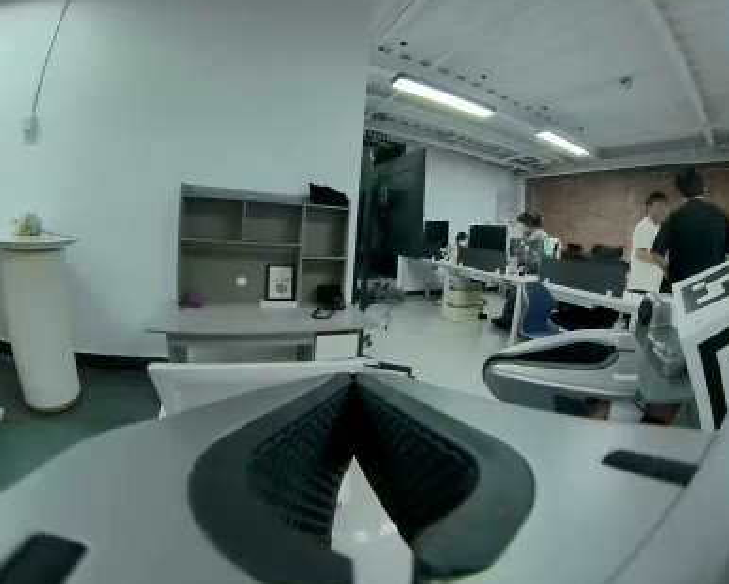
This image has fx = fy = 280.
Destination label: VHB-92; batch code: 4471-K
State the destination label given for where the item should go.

The item should go to VHB-92.

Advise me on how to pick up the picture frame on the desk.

Grip it gently by its outer edges and keep off the front face.

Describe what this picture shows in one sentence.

A wrist or gripper camera looks past dark gripper fingers into an office with a grey hutch desk against a pale wall, a white pedestal with a plant on top, and people near workstations by a brick wall.

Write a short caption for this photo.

Gripper's view of a shared office

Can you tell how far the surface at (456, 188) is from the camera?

Looks like 4.48 meters.

